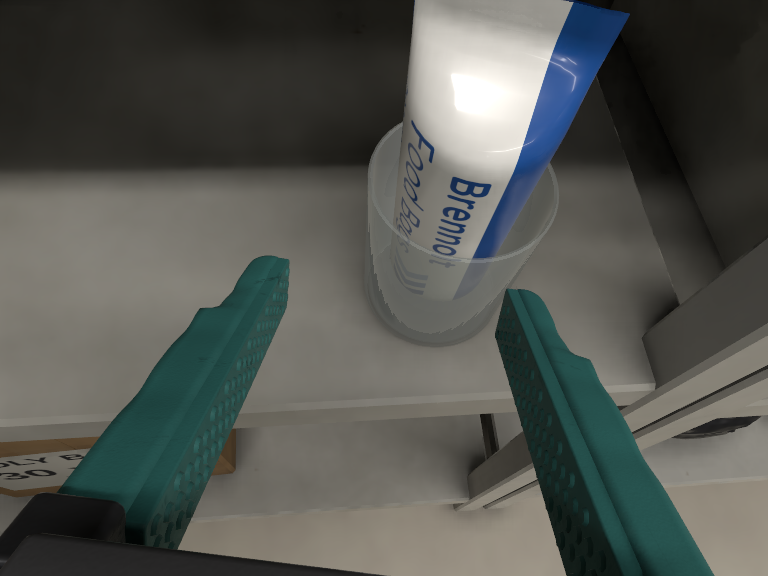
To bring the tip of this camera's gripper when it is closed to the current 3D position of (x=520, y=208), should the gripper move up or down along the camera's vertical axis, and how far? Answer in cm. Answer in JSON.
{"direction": "up", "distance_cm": 3.1}

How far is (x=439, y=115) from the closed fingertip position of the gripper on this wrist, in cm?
5.5

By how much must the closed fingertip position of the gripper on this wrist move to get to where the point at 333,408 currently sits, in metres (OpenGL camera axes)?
(-0.029, -0.058, -0.108)

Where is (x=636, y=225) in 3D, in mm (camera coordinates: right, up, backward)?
(158, 39, -341)

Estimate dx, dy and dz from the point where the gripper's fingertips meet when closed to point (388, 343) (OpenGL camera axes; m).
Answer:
(-0.001, -0.027, -0.124)

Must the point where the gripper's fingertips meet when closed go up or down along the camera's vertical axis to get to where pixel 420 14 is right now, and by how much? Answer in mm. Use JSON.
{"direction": "up", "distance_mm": 76}

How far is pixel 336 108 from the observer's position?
369 mm

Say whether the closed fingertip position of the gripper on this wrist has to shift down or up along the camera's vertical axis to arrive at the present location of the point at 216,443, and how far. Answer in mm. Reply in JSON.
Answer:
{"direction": "down", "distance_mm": 27}

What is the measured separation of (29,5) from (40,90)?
9.0 centimetres

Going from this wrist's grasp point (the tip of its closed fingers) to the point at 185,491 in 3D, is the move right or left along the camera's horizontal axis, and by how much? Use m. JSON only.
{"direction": "left", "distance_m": 0.036}

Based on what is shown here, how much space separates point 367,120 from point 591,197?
0.155 metres

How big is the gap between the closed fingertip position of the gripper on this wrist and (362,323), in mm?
130

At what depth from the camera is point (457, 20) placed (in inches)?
5.65

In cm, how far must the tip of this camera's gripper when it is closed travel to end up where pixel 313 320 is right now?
13.4

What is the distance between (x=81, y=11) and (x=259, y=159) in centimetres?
19.3

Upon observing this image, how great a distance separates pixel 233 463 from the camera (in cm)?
69.4

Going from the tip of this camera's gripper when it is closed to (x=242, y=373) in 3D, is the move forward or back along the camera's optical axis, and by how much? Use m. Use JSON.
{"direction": "back", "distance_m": 0.048}

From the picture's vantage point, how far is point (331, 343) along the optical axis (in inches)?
11.40

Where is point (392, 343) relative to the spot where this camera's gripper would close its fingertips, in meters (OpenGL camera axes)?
(0.001, -0.027, -0.124)

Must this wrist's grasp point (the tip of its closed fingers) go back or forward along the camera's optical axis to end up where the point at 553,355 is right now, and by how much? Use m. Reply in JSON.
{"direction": "back", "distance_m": 0.040}
